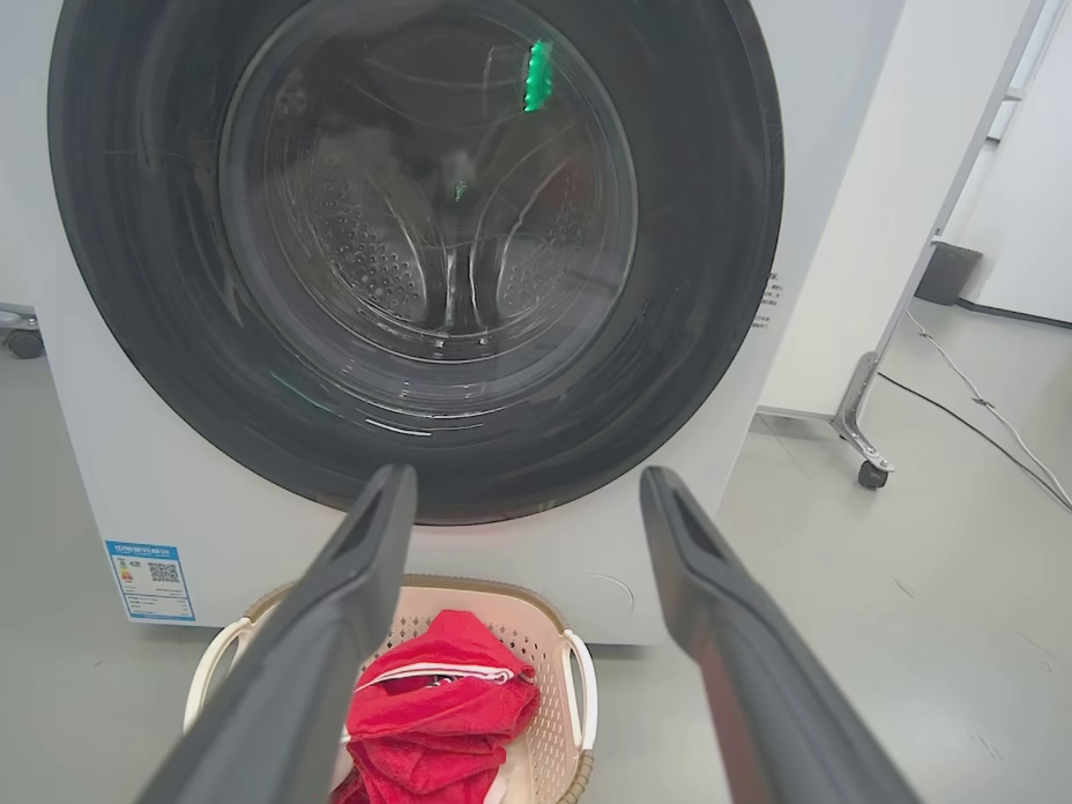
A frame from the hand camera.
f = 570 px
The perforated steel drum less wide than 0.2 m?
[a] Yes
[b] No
b
